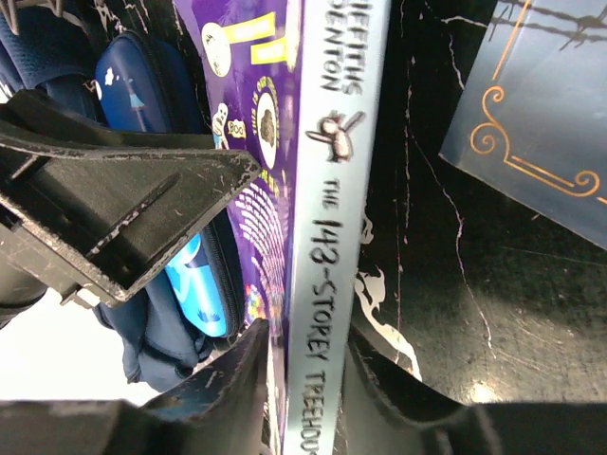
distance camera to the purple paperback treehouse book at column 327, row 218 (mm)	96
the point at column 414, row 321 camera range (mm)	175
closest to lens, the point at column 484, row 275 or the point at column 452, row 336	point at column 484, row 275
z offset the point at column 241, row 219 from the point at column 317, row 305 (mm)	92
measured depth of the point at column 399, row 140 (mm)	140
